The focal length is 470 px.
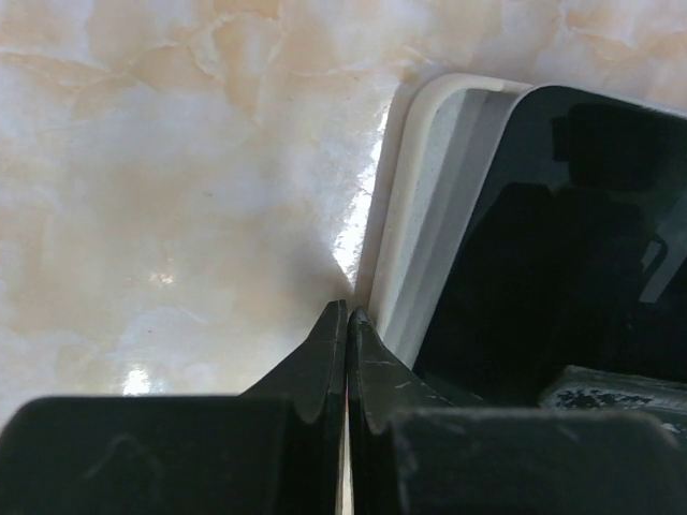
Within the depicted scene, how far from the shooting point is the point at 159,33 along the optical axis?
10.6cm

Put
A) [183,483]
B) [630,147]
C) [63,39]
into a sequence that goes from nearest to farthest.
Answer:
[183,483] → [63,39] → [630,147]

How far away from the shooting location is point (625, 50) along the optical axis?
139 mm

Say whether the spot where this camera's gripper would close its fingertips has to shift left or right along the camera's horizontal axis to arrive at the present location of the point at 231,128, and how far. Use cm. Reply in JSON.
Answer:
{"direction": "left", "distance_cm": 2.9}

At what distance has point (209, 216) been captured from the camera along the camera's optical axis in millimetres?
128

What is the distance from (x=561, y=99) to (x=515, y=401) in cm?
9.4

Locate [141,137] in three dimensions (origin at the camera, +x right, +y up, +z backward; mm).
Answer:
(-50, 30, -114)

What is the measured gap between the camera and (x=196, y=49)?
0.110 meters

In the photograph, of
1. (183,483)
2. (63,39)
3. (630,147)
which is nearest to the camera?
(183,483)

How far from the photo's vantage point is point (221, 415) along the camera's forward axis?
3.3cm

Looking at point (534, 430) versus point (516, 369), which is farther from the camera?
point (516, 369)

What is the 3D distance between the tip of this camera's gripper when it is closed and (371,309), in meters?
0.010

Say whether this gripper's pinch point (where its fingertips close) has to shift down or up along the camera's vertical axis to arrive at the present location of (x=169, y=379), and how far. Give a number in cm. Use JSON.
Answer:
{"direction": "down", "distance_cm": 1.9}

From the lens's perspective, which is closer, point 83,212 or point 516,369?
point 83,212

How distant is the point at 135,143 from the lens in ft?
0.377

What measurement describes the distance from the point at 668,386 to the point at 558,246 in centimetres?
4.5

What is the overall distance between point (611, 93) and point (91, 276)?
0.537ft

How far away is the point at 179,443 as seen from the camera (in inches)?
1.24

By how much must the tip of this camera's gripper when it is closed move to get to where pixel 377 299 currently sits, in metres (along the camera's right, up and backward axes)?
(0.010, 0.006, -0.001)

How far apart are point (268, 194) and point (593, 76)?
10.4 cm

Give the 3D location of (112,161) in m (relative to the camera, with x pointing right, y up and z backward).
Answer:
(-0.058, 0.024, -0.115)

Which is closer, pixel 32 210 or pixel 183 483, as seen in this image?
pixel 183 483

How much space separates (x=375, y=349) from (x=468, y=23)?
0.090 m

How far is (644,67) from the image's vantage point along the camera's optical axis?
143 mm

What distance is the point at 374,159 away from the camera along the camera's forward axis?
13.3cm

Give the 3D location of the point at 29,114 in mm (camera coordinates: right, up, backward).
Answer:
(-73, 33, -106)

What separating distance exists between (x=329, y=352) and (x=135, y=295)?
0.210ft
